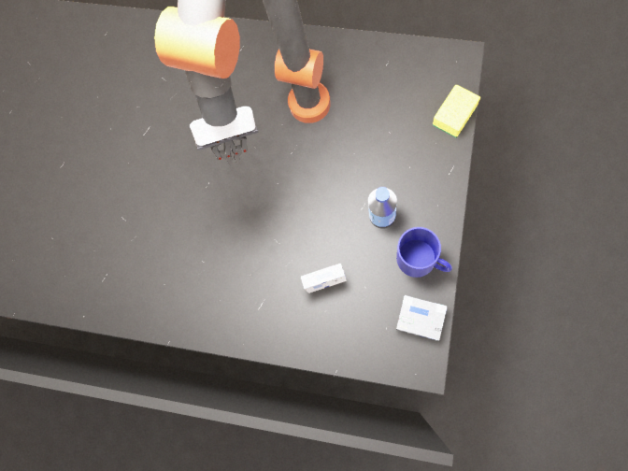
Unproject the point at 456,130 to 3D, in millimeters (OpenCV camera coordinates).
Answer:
(336, -248, 1155)

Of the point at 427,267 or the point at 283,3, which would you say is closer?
the point at 283,3

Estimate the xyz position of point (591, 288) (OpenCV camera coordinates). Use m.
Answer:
(0.997, 0.190, 1.734)

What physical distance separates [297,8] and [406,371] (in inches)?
29.95

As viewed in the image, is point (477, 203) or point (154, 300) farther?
point (477, 203)

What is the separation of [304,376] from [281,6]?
1.291 meters

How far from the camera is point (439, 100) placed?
1221 millimetres

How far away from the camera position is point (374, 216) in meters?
1.085

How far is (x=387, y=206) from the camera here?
1.038 metres

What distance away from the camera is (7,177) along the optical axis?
132.3 cm

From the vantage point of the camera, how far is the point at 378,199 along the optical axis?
3.329 feet

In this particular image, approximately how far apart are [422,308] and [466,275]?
2.640 feet

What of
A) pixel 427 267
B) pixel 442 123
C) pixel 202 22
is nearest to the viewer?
pixel 202 22

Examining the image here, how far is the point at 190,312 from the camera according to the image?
45.95 inches

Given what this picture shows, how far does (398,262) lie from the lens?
1.093 metres

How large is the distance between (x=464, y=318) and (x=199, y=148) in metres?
1.271

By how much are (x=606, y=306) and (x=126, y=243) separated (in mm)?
1582

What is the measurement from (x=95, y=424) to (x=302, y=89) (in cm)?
145.5

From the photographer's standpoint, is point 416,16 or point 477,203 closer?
point 477,203

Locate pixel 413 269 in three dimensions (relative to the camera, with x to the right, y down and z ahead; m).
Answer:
(0.210, 0.072, 1.038)

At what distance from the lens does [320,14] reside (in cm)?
217.7

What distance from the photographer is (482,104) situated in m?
1.970

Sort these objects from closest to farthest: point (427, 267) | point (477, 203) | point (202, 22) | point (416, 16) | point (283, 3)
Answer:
point (202, 22) → point (283, 3) → point (427, 267) → point (477, 203) → point (416, 16)
